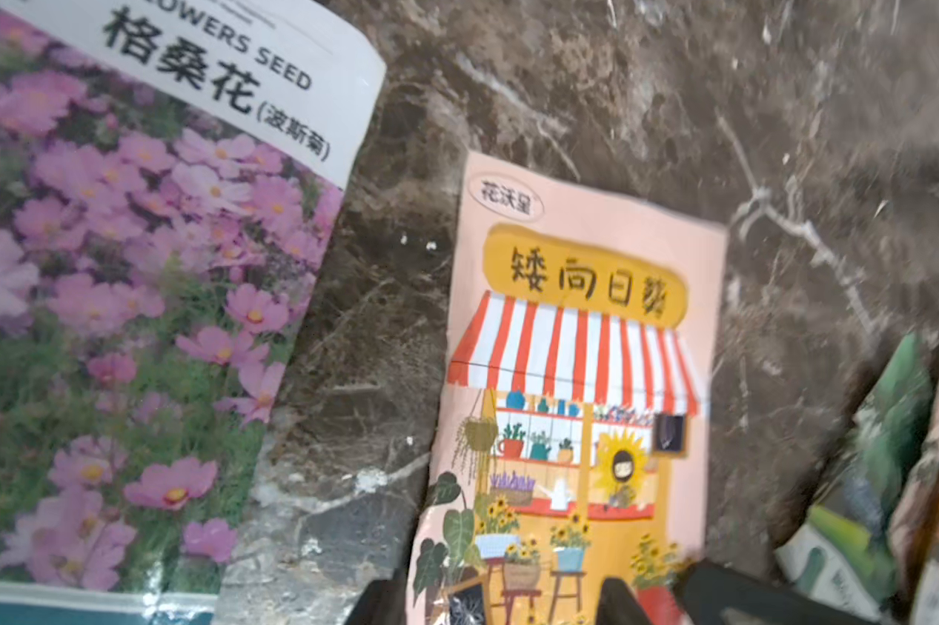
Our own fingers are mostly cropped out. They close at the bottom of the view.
<question>If the hand keeps moving straight where it points, how far until the fingertips are level with the white header at <233, 22> in millimetres?</question>
<answer>79 millimeters</answer>
<question>Looking at the image, how far left or right of the fingertips is the pink glossy shopfront seed packet at <565, 419> in millimetres?</question>
<answer>right: 26 millimeters</answer>
<question>How far must I push the gripper forward so the fingertips line up with the pink glossy shopfront seed packet at <565, 419> in millimetres?</question>
<answer>83 millimeters</answer>
<question>Does the robot need to move its hand up or down, as its camera sees things, to point at the white header at <233, 22>?</question>
<answer>up</answer>
